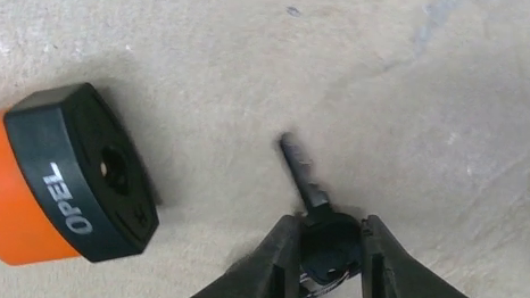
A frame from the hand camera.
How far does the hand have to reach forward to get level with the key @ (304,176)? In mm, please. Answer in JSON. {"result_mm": 9}
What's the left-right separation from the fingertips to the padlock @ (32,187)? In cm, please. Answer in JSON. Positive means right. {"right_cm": -7.0}
